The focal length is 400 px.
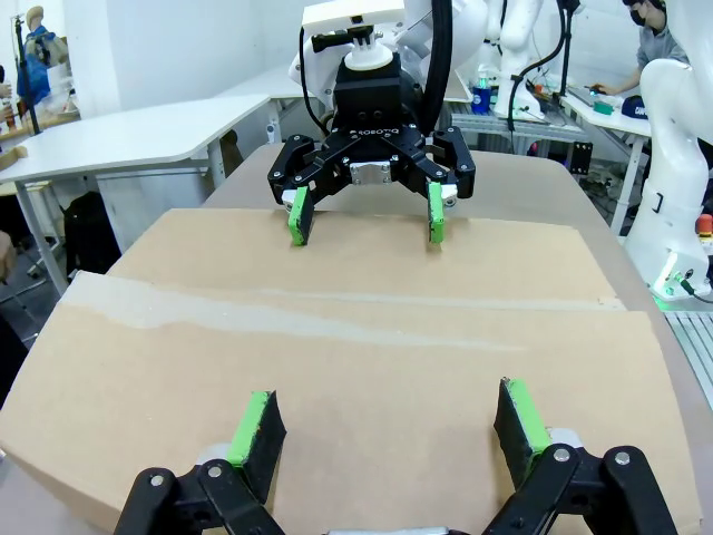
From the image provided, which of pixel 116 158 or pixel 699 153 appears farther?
pixel 116 158

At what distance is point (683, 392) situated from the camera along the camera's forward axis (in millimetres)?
273

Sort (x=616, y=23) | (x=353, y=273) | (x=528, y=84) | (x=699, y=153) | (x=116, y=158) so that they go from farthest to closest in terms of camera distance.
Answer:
1. (x=616, y=23)
2. (x=528, y=84)
3. (x=116, y=158)
4. (x=699, y=153)
5. (x=353, y=273)

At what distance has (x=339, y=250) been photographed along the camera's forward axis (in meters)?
0.258

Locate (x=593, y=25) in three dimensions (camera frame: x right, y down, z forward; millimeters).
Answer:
(1762, -2019, 2273)

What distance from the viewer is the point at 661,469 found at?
0.139 meters

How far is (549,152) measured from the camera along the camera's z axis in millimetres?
1694

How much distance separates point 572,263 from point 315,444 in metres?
0.203

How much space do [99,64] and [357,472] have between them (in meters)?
1.921

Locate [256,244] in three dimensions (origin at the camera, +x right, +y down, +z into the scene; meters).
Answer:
(-0.072, -0.029, 0.261)

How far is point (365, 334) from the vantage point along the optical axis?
0.720 ft

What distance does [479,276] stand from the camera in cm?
23.9

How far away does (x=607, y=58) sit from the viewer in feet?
7.911

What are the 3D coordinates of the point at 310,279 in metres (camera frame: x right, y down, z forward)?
(-0.032, -0.005, 0.234)

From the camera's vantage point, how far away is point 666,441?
0.150m

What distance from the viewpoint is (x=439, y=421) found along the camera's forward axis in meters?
0.176

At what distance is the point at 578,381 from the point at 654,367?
0.055m

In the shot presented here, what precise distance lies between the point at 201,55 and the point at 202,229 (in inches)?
88.35

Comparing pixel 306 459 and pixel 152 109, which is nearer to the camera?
pixel 306 459

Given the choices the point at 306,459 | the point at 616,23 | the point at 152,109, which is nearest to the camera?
the point at 306,459

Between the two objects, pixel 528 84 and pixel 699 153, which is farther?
pixel 528 84

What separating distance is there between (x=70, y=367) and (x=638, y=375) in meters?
0.323

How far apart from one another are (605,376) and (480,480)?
95mm
